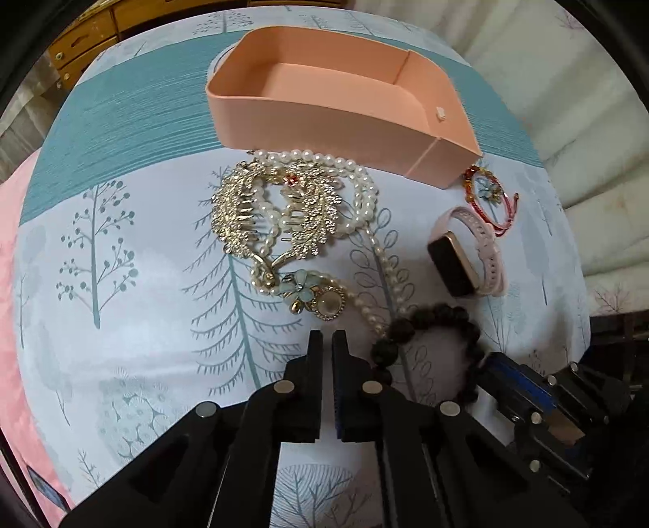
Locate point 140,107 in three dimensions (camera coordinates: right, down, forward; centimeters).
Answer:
(-16.4, -15.1, 14.0)

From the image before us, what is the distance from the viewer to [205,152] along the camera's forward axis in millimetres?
142

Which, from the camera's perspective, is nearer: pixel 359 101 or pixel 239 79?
pixel 239 79

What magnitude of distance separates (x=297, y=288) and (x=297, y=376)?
0.059 metres

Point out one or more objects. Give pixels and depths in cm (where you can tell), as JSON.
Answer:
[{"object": "red cord bracelet", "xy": [490, 195]}, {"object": "dark bead bracelet", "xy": [430, 337]}, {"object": "pink smart band", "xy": [466, 251]}, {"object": "pearl necklace", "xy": [365, 191]}, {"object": "flower brooch", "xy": [312, 296], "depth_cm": 13.6}, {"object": "empty pink box", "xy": [324, 82], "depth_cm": 17.5}]

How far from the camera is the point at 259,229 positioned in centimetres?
13.7

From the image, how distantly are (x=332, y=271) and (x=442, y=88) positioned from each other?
0.188m

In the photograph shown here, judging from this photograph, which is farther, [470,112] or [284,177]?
[470,112]

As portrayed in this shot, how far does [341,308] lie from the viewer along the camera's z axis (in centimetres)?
13.8

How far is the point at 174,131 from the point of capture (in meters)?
0.141

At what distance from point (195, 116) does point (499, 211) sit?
273 millimetres

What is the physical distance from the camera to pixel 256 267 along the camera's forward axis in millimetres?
133

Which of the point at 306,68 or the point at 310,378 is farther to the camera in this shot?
the point at 306,68

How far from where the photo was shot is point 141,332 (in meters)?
0.113

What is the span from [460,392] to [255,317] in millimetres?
143

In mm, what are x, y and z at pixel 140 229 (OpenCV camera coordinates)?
(-114, -29, 124)

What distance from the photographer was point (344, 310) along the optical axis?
0.138m

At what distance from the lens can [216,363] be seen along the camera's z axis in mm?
119
